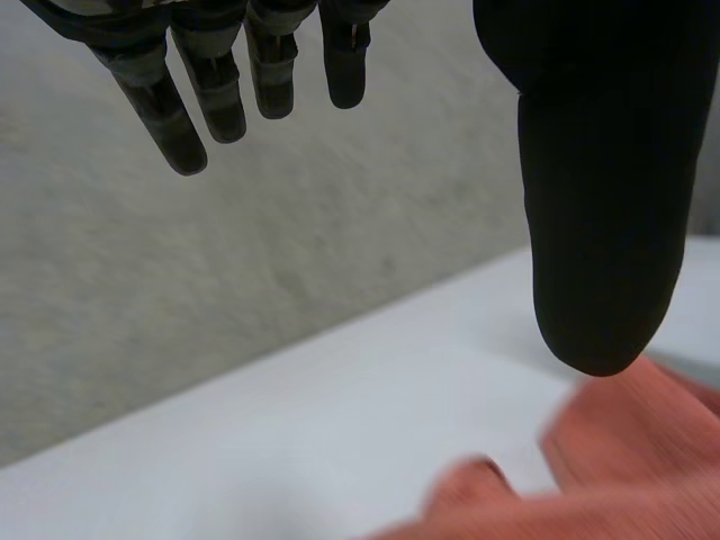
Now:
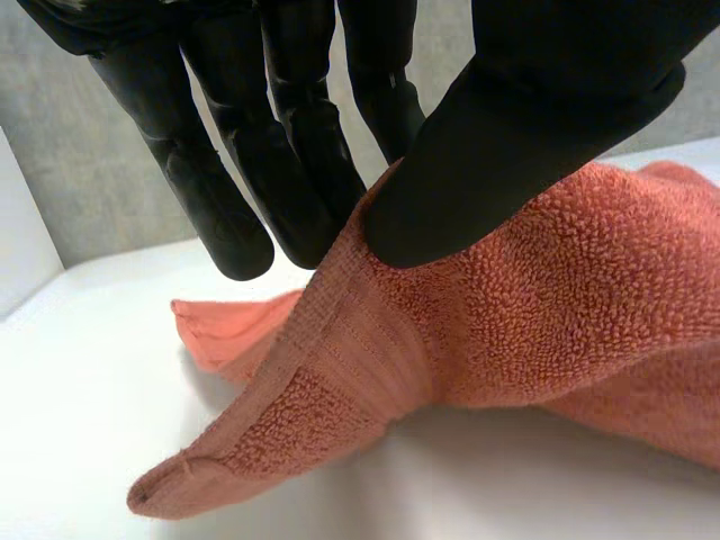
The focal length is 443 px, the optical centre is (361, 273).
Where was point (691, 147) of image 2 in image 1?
[515, 259]
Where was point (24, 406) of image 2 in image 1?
out of view
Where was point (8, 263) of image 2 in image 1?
out of view
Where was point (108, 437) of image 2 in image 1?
out of view
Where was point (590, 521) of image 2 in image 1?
out of view
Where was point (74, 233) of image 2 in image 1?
out of view
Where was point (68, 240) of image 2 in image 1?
out of view
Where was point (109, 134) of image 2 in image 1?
out of view
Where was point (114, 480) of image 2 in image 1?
out of view
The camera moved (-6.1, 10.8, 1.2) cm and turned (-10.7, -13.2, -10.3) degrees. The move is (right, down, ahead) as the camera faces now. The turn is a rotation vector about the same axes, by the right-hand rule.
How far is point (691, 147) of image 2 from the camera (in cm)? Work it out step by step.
Same point in image 1: (515, 259)
Lens distortion: small
Without the rotation = (515, 259) rotated by (10.7, 13.2, 10.3) degrees = (654, 210)
Shift in y = 210 − 147 = 63 px
Pixels from centre = 210 − 273 = -63 px
Depth = (focal length × move down − pixels from centre × move ahead) / shift = (443 × 10.8 − (-63) × 1.2) / 63 = (4784.4 − (-75.6)) / 63 = 4860 / 63 = 77.1 cm
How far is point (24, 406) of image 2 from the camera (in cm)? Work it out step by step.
Same point in image 1: out of view, so can't triangulate
Depth by eye ≈ 31.5 cm
